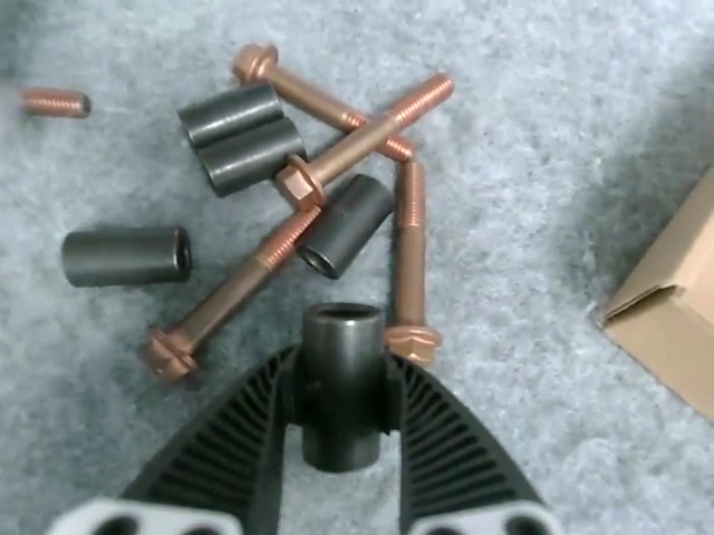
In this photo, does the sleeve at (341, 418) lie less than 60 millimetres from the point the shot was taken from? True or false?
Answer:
false
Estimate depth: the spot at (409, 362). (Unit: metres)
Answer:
0.121 metres
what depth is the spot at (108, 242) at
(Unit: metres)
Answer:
0.153 metres
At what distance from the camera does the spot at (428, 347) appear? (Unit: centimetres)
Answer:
15.3 centimetres
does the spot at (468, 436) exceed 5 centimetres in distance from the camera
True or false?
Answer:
true
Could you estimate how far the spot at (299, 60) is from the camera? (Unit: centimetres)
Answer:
20.5 centimetres
